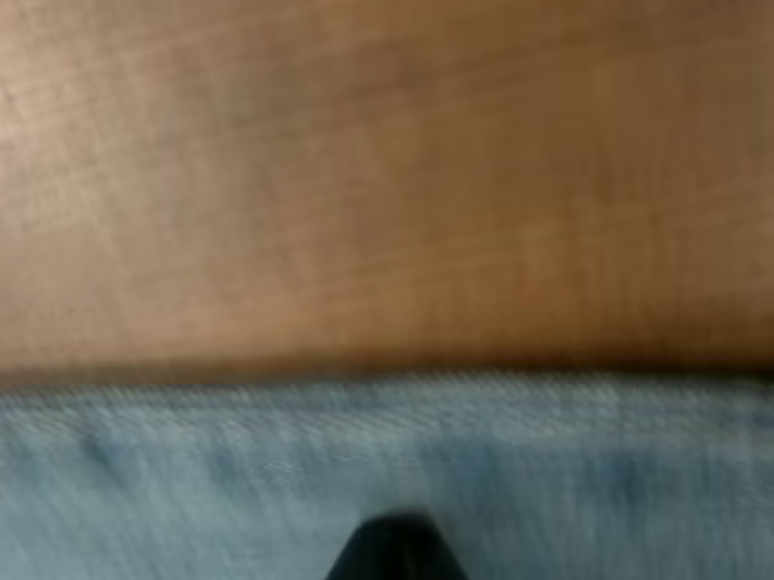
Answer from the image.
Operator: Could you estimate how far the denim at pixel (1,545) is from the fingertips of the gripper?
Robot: 56 millimetres
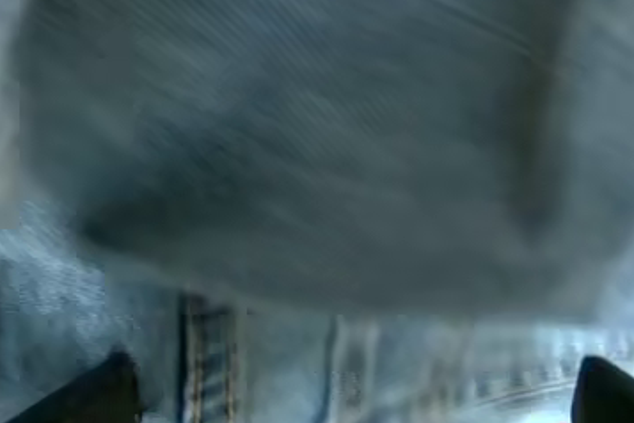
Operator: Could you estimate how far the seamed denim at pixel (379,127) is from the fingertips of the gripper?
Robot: 46 millimetres
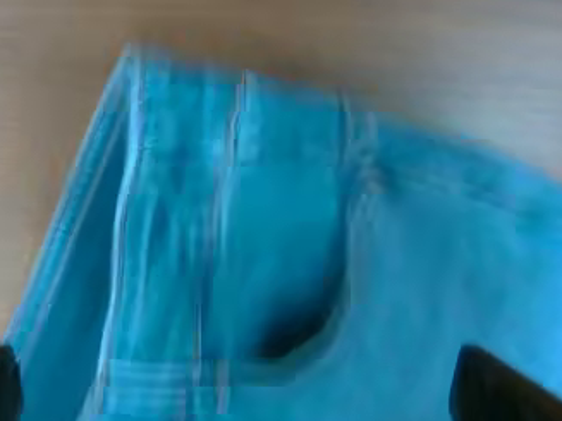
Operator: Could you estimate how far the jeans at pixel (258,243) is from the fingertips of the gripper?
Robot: 128 millimetres
